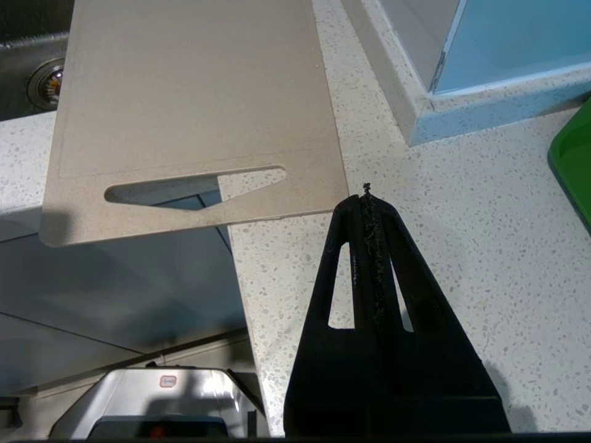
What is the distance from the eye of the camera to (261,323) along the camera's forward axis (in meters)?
0.293

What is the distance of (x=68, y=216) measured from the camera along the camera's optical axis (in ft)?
1.114

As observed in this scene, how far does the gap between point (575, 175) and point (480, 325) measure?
0.548 feet

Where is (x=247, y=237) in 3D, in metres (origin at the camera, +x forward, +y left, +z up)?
(0.323, 0.038, -0.013)

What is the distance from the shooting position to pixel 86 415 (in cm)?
87.3

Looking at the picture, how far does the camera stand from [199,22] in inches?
16.47

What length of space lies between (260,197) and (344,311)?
0.117 meters

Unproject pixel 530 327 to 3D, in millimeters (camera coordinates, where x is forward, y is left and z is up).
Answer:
(278, -173, -78)

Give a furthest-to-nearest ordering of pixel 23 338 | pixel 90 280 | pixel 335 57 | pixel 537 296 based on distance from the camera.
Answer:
pixel 23 338, pixel 90 280, pixel 335 57, pixel 537 296

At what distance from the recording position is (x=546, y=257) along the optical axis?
29.9 cm

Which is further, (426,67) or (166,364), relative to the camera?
(166,364)

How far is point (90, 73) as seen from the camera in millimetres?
399

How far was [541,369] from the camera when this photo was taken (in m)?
0.265

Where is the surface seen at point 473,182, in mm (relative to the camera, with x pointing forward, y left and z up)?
(332, -154, 34)

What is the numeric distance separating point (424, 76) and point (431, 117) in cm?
3.3

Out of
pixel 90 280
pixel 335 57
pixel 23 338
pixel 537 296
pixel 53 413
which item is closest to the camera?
pixel 537 296

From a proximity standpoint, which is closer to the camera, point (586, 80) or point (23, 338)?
point (586, 80)

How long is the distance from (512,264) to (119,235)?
1.028ft

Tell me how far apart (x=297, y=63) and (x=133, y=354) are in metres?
0.902

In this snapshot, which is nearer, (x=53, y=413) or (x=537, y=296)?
(x=537, y=296)

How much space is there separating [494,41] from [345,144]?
0.460 feet

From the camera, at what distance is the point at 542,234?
308 millimetres

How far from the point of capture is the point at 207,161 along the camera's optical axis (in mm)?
353
